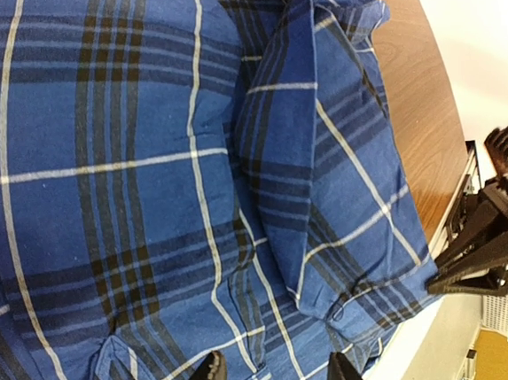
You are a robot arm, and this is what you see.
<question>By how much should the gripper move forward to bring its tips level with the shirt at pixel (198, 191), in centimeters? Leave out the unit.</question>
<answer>9.1</answer>
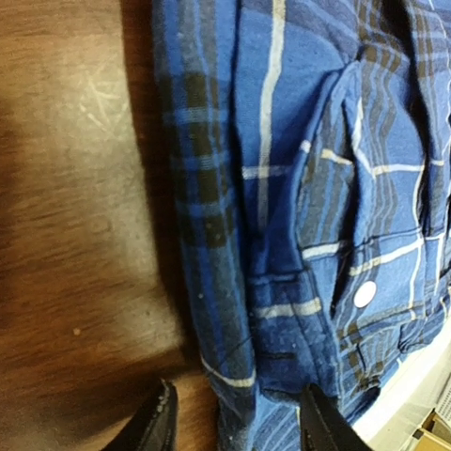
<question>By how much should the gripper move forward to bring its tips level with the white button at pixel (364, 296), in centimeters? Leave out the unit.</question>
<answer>4.0</answer>
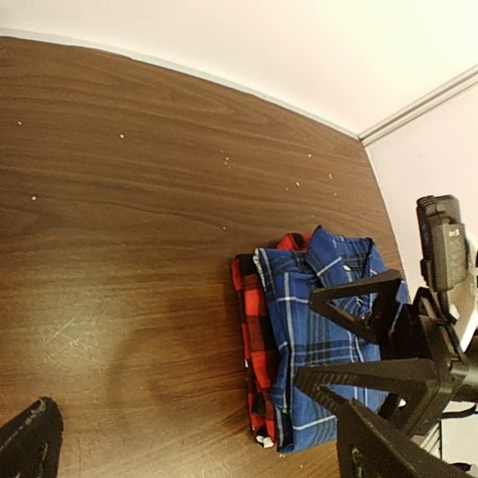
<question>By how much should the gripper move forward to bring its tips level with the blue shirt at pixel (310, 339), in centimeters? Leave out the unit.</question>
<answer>19.3</answer>
